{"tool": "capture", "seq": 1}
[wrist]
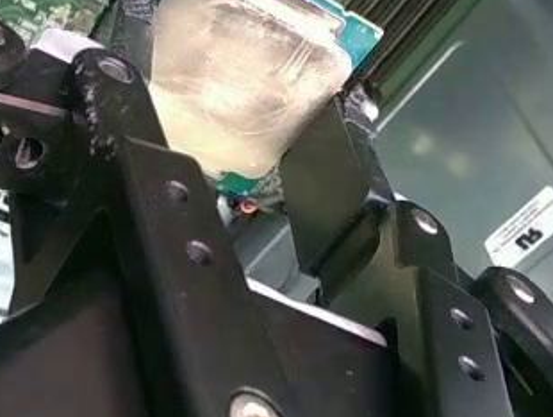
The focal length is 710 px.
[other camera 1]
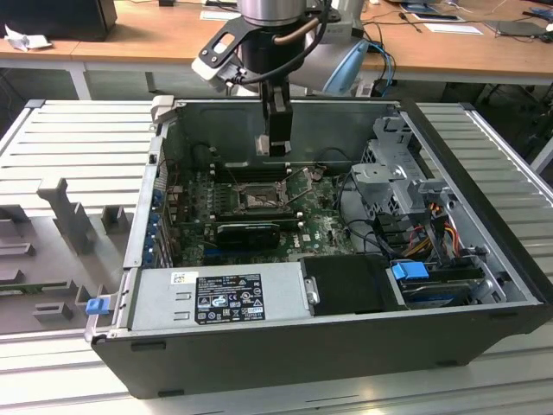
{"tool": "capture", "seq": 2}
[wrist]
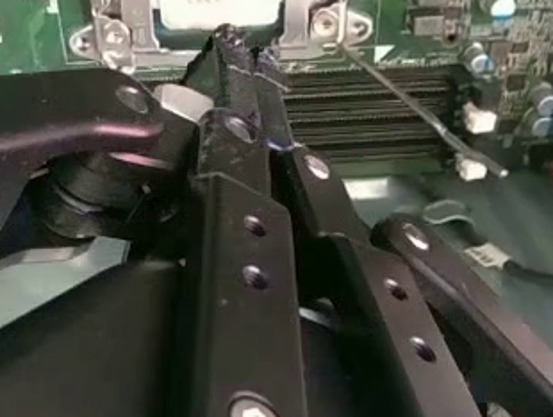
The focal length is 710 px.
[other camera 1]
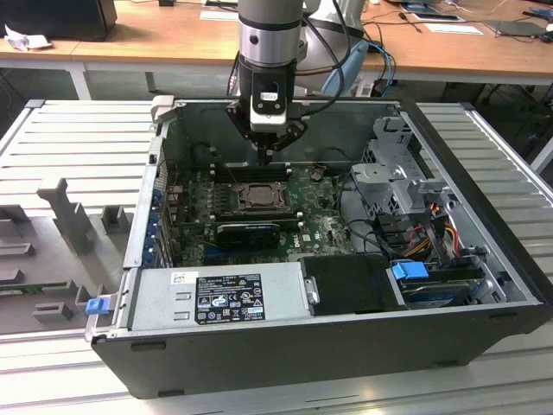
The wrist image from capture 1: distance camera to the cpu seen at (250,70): 0.14m
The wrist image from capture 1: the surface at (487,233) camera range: 0.26m
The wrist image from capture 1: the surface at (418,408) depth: 0.08m
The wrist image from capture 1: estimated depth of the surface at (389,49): 0.31m
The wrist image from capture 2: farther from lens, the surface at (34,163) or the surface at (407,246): the surface at (407,246)
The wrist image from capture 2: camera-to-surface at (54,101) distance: 0.10m
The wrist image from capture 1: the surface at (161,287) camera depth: 0.07m
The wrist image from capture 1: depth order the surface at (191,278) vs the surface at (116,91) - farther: the surface at (116,91)
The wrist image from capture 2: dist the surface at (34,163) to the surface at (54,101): 0.01m
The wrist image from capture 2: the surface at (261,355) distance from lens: 0.07m
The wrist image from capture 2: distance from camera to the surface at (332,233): 0.11m
